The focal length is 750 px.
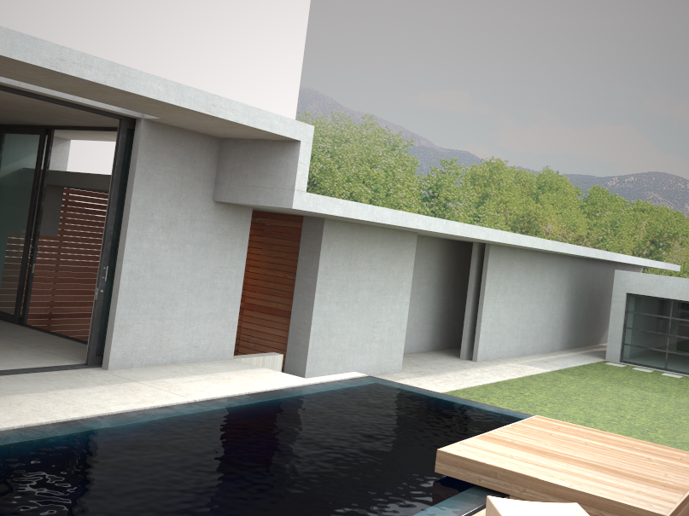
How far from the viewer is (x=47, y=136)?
40.6 feet

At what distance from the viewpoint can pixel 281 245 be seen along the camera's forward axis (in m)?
14.6

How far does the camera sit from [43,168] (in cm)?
1235

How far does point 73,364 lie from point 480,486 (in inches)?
218

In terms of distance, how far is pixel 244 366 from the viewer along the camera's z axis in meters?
11.2

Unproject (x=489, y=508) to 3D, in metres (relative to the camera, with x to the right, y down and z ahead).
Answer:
(1.05, 1.81, 5.57)

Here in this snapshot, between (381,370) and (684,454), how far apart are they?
26.0 feet

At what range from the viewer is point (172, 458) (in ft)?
21.8

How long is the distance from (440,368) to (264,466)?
35.6 ft

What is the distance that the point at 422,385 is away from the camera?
48.5ft

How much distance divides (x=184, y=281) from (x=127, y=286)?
98 cm

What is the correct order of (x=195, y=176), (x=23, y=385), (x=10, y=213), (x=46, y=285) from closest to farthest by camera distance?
(x=23, y=385)
(x=195, y=176)
(x=10, y=213)
(x=46, y=285)

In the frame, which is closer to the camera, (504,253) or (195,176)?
(195,176)

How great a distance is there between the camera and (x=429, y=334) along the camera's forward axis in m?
19.9

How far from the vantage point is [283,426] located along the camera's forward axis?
8113 mm

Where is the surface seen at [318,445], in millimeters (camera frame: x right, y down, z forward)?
(-248, 1834, 7562)

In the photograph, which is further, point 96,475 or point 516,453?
point 516,453

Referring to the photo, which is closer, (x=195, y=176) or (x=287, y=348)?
(x=195, y=176)

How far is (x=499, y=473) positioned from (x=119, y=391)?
4.45 metres

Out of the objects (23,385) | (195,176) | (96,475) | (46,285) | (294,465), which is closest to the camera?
(96,475)

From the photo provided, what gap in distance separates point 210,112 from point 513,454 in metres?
4.95

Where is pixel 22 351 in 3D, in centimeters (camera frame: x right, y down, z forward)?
(-426, 123, 1025)

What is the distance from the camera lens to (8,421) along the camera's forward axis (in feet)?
23.4
